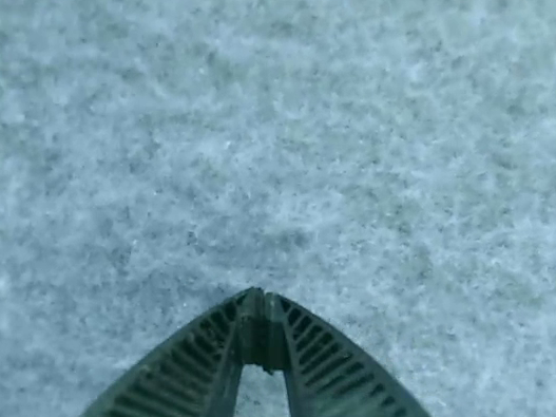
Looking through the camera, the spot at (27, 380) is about 5.2 inches away.
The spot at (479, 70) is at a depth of 5.5 inches.
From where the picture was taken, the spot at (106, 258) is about 5.3 inches away.
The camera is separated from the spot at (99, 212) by 5.4 inches.
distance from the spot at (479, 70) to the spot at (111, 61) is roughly 4.4 inches
